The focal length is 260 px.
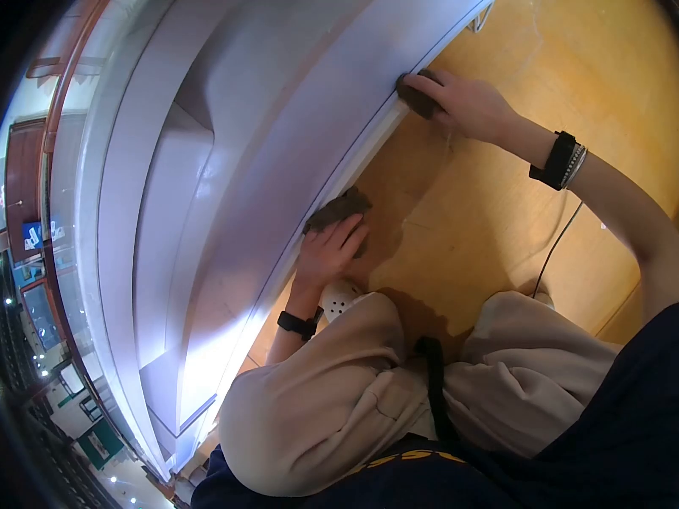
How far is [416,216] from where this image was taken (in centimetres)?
49.3

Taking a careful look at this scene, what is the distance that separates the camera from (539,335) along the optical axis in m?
0.238

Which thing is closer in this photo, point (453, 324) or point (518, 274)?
point (518, 274)

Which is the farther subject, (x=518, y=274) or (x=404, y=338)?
(x=404, y=338)

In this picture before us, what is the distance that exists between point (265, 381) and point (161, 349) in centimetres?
20.3

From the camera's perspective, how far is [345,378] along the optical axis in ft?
0.819

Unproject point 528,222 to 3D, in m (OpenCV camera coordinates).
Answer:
(0.362, -0.066, 0.406)

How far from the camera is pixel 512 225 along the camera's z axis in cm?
42.1

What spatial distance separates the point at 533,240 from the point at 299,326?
1.512 ft

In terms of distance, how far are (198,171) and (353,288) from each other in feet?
1.349

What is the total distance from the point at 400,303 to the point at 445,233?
179 mm

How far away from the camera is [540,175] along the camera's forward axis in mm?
229

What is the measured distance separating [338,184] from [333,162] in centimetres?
3.5

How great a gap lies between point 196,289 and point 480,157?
0.495m

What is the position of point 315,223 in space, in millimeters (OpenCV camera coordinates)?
(-33, -43, 360)

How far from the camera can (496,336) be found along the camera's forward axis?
0.342 m

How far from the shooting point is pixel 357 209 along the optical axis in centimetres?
37.4

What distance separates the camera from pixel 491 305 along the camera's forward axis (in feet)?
1.385

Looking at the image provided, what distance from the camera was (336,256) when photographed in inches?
14.04

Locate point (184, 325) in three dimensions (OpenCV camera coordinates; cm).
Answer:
(-16.8, 7.2, 23.6)
